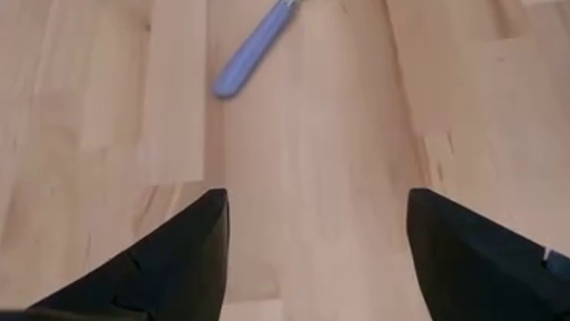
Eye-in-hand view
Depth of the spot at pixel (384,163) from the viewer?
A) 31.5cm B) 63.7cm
A
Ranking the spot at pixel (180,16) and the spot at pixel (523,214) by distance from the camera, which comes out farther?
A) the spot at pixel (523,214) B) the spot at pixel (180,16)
B
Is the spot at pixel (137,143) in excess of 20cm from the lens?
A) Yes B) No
A
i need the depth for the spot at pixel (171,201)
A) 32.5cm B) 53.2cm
A
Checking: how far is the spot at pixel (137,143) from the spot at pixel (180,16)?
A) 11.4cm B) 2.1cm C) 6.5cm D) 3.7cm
A
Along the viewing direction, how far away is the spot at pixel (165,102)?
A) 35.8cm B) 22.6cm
A
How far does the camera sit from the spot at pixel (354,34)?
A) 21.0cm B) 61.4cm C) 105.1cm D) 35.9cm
D
